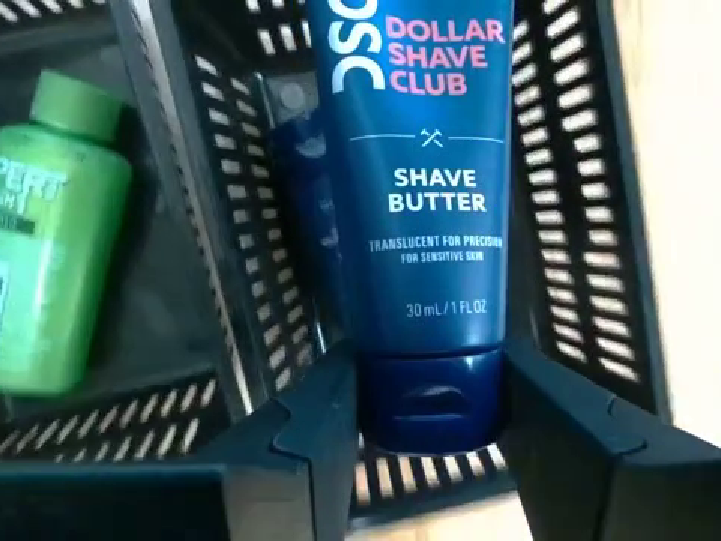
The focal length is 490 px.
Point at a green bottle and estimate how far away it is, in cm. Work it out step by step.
Location: (39, 247)
Endpoints: (9, 394), (81, 80)
Size in the image = sqrt((81 - 9)^2 + (394 - 80)^2) = 322 px
Real size: about 9.7 cm
Distance = focal length * real size / size in the image = 490 * 9.7 / 322 = 14.8 cm
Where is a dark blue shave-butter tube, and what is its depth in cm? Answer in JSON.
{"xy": [416, 196], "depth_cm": 8.0}
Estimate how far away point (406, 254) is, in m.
0.081
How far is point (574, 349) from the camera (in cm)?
16.4
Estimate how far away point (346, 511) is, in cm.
8.4
